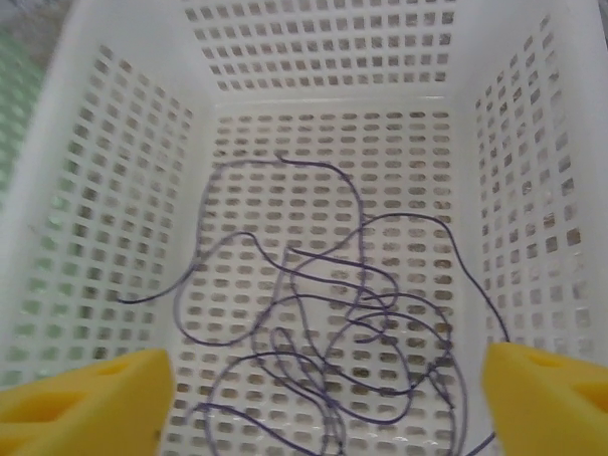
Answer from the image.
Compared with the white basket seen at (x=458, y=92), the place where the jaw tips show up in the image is lower.
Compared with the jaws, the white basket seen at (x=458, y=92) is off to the right.
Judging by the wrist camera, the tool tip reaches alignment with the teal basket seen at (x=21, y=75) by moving up.
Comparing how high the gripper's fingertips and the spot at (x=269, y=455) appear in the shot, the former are higher.
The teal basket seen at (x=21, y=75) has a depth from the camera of 0.28 metres.
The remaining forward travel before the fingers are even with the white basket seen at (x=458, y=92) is 0.20 metres.
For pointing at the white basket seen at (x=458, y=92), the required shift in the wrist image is up.
